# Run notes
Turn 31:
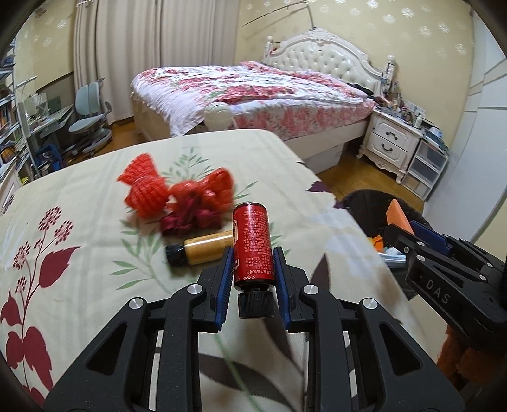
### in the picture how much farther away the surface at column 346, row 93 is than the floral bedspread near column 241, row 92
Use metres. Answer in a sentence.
From the viewpoint, the surface at column 346, row 93 is farther than the floral bedspread near column 241, row 92 by approximately 0.576 m.

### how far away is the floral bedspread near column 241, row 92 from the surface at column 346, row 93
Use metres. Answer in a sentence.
The vector from the surface at column 346, row 93 to the floral bedspread near column 241, row 92 has a length of 1.066 m.

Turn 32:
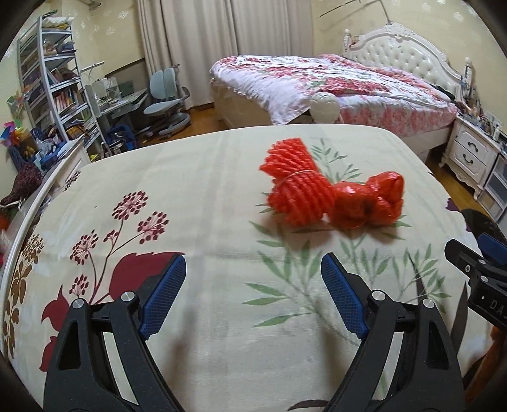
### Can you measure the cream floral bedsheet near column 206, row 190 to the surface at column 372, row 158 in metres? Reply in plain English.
Straight-line distance, the cream floral bedsheet near column 206, row 190 to the surface at column 372, row 158: 0.228 m.

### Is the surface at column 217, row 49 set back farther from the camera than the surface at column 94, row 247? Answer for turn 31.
yes

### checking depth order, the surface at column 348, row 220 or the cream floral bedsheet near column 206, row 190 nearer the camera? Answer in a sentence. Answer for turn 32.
Out of the surface at column 348, row 220 and the cream floral bedsheet near column 206, row 190, closest to the camera is the surface at column 348, row 220.

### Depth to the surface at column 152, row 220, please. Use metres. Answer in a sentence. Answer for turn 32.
The surface at column 152, row 220 sits 0.192 m from the camera.

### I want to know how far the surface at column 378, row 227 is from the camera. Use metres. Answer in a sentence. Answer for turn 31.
The camera sees the surface at column 378, row 227 at a depth of 0.427 m.

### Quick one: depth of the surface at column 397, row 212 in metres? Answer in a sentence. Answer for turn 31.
The distance between the camera and the surface at column 397, row 212 comes out to 0.149 m.

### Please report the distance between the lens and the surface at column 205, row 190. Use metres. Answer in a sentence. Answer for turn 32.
The distance from the camera to the surface at column 205, row 190 is 0.217 m.

